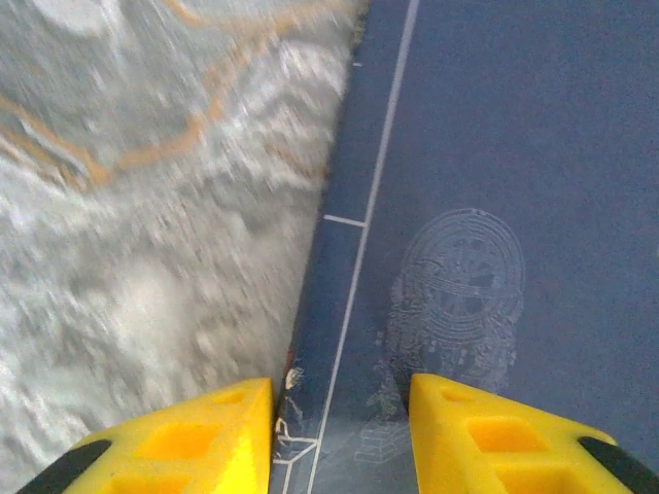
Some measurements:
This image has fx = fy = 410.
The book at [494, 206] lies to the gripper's right.
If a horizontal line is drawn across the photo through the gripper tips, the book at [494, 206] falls above it.
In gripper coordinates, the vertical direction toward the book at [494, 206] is up.
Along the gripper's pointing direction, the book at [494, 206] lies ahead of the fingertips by 2.2 centimetres.
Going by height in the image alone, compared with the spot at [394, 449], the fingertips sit higher.
